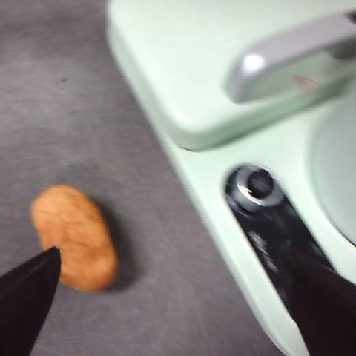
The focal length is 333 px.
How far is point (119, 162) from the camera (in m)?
0.334
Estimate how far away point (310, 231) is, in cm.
26.3
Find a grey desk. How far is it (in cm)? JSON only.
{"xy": [16, 111], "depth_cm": 34.7}
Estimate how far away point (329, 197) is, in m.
0.261
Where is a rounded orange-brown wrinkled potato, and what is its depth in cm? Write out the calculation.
Pixel: (73, 236)
Endpoints: (53, 185), (96, 290)
Span in pixels = √((96 − 53)² + (290 − 185)²) = 113 px
True span ≈ 9.1 cm
Distance from the camera = focal length × true span / span in pixels = 333 × 9.1 / 113 = 26.8 cm
